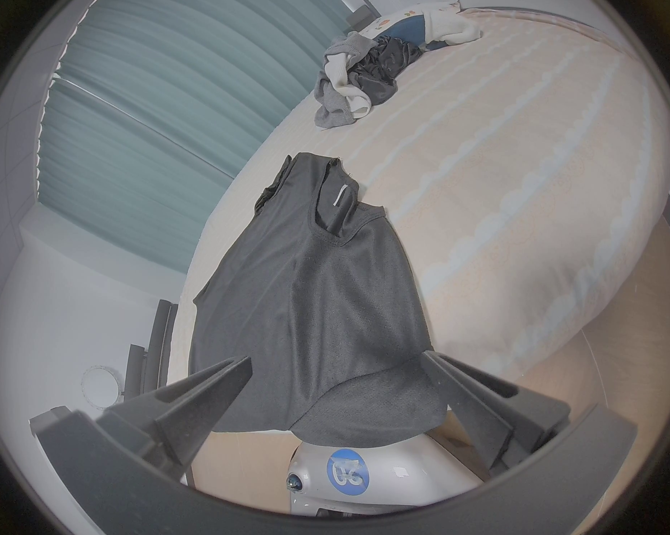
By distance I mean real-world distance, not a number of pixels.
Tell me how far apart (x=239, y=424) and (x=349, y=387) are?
8.67 inches

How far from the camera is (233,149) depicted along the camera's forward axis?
1.27 m

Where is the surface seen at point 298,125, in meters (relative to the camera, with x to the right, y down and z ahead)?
(-0.137, -0.545, 0.602)

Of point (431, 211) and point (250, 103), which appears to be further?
point (250, 103)

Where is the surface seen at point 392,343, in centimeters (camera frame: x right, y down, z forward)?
(4.2, 5.5, 12.7)

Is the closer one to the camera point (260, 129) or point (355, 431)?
point (355, 431)

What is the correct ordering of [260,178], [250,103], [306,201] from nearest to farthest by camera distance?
[306,201]
[260,178]
[250,103]

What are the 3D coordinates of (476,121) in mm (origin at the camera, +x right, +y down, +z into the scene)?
(158, -160, 141)

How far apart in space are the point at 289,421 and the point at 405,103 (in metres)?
0.47

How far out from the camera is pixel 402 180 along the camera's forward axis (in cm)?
18.4

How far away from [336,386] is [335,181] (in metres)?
0.26

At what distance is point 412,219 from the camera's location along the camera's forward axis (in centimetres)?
16.1

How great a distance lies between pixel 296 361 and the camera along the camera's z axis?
6.92 inches

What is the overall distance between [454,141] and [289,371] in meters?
0.30

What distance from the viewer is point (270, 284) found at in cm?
26.4

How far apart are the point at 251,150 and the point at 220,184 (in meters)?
0.44

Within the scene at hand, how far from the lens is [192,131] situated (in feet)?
3.39

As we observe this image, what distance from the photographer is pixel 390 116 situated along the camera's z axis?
0.24m

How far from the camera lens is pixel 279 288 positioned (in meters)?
0.25

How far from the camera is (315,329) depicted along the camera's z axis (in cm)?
18.0

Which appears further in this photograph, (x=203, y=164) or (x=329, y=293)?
(x=203, y=164)

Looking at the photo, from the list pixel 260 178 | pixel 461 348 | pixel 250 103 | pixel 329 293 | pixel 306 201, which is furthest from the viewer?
pixel 250 103

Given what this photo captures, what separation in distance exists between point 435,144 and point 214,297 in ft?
1.80
